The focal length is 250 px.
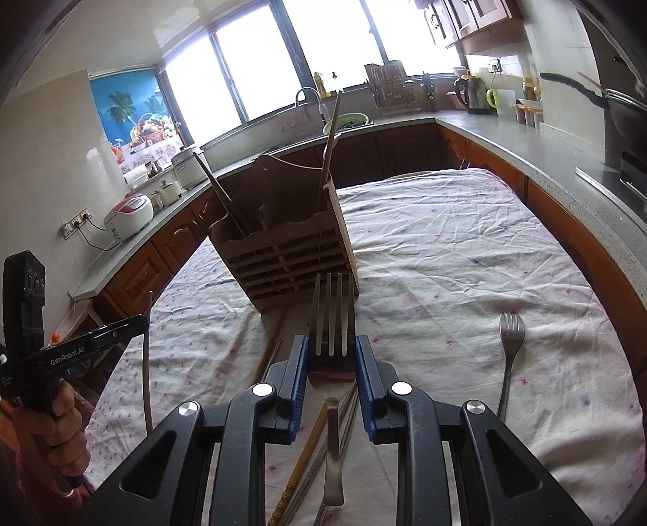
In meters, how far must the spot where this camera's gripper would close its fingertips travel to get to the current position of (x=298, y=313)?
0.19

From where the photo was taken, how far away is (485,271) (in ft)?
0.88

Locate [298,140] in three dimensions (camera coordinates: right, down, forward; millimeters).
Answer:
(-225, -1008, 1626)

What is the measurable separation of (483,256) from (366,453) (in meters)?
0.27

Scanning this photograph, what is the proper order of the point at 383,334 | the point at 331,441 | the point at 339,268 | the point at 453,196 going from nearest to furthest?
the point at 331,441, the point at 383,334, the point at 339,268, the point at 453,196

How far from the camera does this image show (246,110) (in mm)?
1833

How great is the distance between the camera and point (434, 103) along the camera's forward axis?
1.28 m

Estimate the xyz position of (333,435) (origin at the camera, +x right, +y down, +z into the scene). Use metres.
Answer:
(0.002, 0.075, 0.101)

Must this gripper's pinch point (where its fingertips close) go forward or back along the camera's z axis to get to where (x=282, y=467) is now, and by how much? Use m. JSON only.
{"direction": "forward", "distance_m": 0.041}

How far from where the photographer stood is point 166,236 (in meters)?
1.11

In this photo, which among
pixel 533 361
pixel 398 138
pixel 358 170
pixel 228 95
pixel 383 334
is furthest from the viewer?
pixel 228 95

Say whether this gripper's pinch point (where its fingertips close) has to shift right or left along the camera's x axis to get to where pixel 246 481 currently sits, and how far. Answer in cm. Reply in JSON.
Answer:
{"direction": "left", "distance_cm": 1.9}

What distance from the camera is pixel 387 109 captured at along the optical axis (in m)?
1.38

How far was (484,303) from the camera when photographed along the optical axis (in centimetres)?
23.4

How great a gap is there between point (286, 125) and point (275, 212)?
1.86 m

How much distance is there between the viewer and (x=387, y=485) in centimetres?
13.7

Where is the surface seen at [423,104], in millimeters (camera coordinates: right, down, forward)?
(639, -1176, 1298)

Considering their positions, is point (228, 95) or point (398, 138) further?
point (228, 95)

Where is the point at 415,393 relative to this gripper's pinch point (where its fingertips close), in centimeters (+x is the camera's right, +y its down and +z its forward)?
(2.7, 0.1, -5.8)

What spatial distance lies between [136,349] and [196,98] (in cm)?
253.7

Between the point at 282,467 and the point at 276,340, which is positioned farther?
the point at 276,340

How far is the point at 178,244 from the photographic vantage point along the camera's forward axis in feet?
3.92

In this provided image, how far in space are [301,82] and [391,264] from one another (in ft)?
6.82

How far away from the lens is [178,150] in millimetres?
1910

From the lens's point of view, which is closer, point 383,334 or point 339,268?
point 383,334

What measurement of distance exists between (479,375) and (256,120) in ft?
7.80

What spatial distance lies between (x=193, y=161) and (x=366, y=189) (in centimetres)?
158.6
